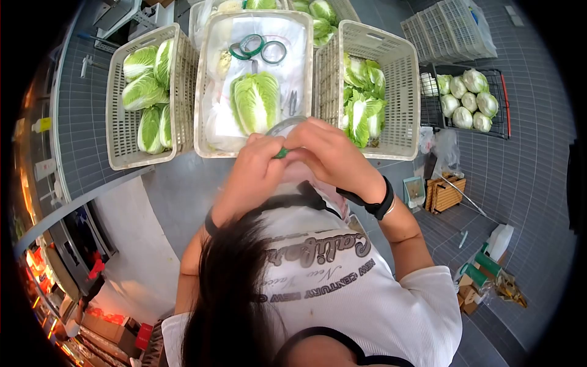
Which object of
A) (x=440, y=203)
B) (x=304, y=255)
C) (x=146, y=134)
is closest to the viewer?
(x=304, y=255)

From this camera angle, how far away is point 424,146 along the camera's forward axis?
1.533m

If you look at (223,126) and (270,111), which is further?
(223,126)

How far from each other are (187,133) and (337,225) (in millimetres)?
762

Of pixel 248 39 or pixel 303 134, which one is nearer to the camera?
pixel 303 134

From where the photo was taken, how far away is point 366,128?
98.3 centimetres

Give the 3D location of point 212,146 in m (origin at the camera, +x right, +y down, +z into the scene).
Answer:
(-0.334, -0.166, 0.707)

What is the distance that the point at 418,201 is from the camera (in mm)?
1629

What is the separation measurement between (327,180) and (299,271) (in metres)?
0.119

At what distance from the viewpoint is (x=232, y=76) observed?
577 mm

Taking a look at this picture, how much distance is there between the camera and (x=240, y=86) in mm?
537

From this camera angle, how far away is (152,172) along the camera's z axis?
1.238 meters

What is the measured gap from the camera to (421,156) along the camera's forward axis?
160.4 cm

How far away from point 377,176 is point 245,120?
468mm

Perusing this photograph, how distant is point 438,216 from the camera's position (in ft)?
5.259

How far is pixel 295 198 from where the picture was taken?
382 mm

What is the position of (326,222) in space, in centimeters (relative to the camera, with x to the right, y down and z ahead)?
(5.8, 6.4, 33.4)

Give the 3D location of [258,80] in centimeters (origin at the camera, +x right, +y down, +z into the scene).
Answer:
(-11.7, -35.0, 54.0)

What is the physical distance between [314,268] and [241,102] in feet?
1.767

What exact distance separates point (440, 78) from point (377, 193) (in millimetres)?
1187

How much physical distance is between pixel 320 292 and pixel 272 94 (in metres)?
0.573

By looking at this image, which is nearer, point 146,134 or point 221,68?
point 221,68

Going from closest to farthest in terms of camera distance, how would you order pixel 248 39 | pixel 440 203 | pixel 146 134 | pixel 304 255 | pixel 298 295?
pixel 298 295 → pixel 304 255 → pixel 248 39 → pixel 146 134 → pixel 440 203
